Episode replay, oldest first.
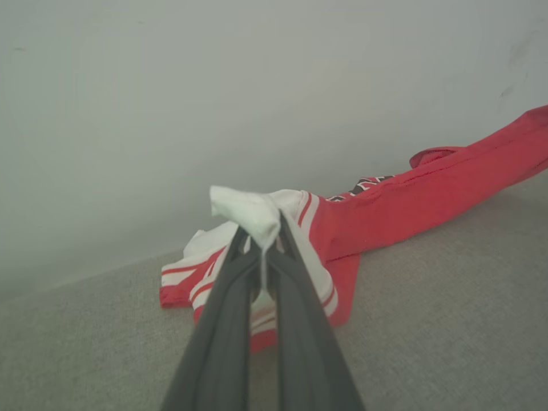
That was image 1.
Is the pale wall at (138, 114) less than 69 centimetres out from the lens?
yep
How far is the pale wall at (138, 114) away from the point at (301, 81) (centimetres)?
Estimated: 22.9 centimetres.
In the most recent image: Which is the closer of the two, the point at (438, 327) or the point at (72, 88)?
Should be the point at (438, 327).
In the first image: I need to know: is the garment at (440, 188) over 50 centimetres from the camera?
nope
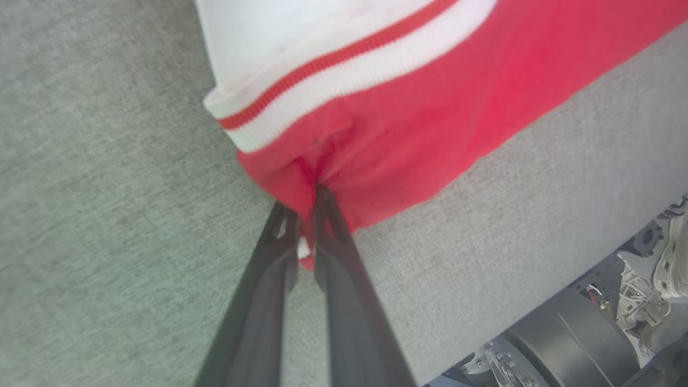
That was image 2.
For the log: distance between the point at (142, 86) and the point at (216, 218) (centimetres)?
roughly 4.4 centimetres
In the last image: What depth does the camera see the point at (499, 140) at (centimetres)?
Close to 12.0 centimetres.
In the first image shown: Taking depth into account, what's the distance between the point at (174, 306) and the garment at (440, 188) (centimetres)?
About 28.2 centimetres.
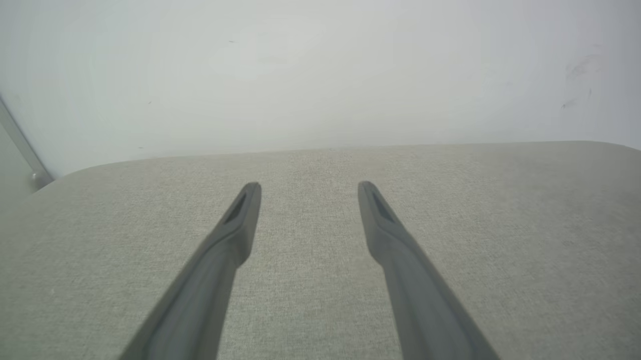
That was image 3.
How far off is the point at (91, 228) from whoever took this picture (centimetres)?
The depth is 26.0 centimetres.
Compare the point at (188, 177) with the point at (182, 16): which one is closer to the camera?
Pretty sure it's the point at (188, 177).
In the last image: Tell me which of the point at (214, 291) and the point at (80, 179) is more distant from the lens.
The point at (80, 179) is deeper.
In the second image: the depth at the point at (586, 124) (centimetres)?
Looks like 13.4 centimetres.
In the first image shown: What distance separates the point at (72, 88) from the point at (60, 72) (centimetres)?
Around 1.9 centimetres.
